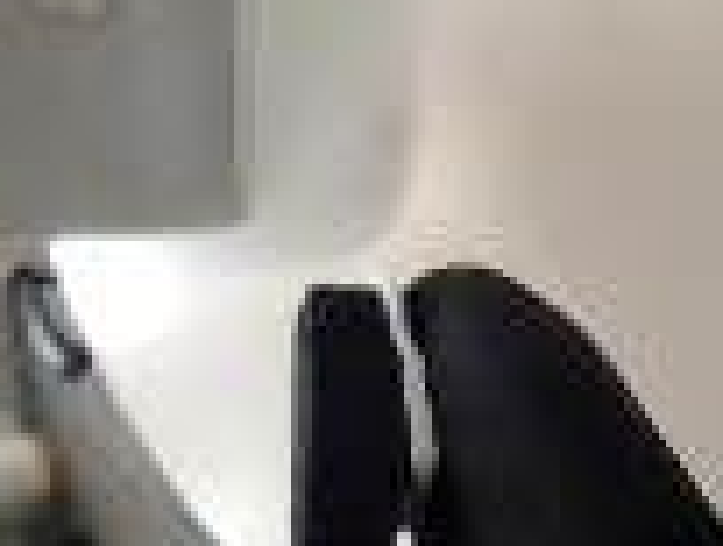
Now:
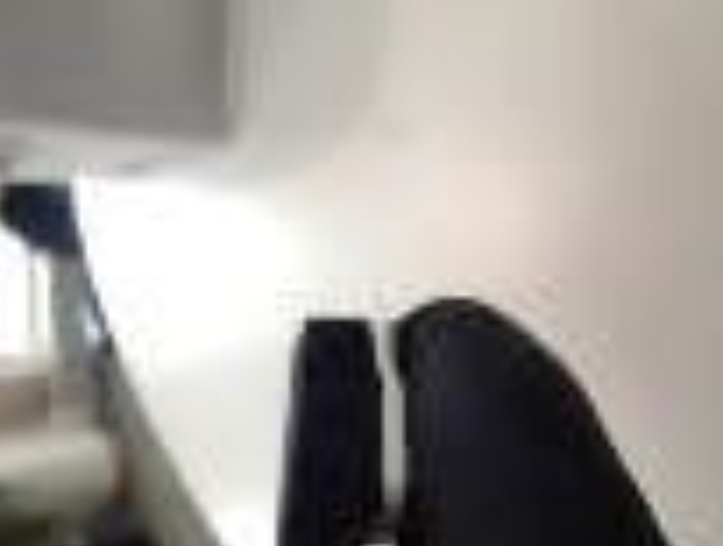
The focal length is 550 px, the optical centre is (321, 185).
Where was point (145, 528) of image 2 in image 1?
[86, 529]
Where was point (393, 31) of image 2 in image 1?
[403, 152]
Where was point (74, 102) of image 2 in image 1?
[103, 204]
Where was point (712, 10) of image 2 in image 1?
[672, 181]
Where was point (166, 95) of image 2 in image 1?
[179, 185]
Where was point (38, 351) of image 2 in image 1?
out of view
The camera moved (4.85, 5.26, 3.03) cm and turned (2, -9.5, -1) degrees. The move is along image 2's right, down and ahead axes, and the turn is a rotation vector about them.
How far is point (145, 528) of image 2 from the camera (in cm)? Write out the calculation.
In image 1: (86, 529)
Lens distortion: too large to triangulate
Depth by eye ≈ 199.4 cm
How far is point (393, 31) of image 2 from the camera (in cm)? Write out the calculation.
In image 1: (403, 152)
Lens distortion: small
With the camera's turn undone = (403, 152) rotated by (-2, 9.5, 1) degrees = (500, 173)
Parallax in y = 173 - 31 = 142 px
Pixels from centre = 173 - 185 = -12 px
Depth = (focal length × move down - pixels from centre × move ahead) / parallax = (550 × 5.26 - (-12) × 3.03) / 142 = (2893 - (-36.36)) / 142 = 2929.36 / 142 = 20.6 cm
